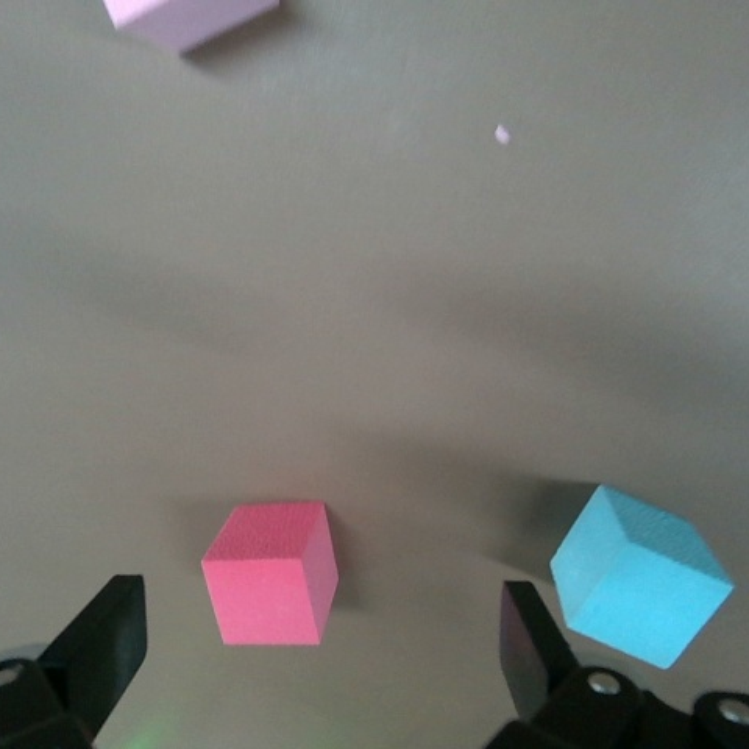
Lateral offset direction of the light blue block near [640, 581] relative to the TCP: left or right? right
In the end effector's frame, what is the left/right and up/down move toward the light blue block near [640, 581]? right 15.1 cm, then down 5.1 cm
